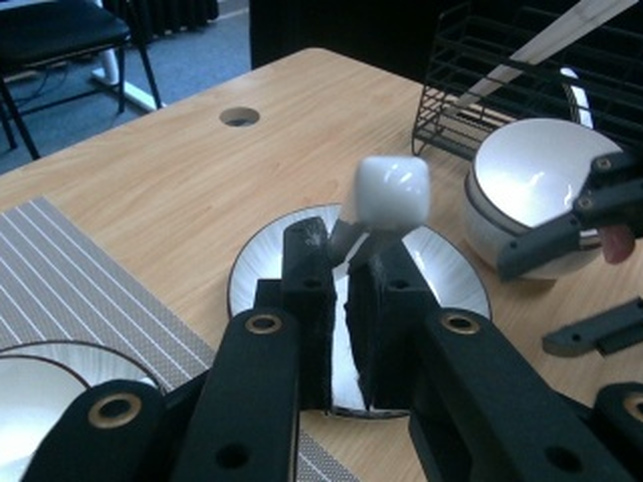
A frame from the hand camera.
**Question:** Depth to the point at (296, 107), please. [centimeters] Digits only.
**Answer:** 56.4

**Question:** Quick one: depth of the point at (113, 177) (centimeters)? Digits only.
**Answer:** 43.2

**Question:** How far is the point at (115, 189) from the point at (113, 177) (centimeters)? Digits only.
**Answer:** 2.1

